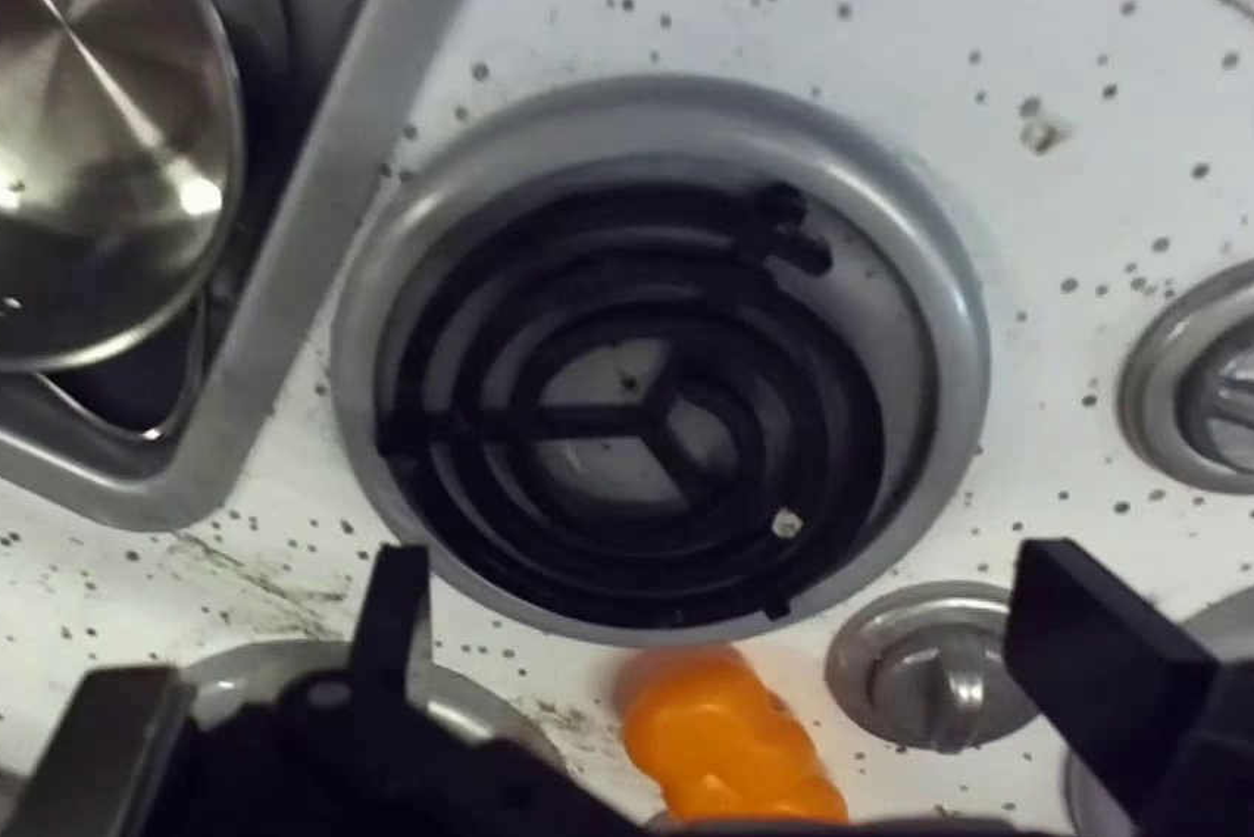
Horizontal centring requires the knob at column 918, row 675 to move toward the left.
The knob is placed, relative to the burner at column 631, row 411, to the right in this shot.
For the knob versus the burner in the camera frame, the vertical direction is down.
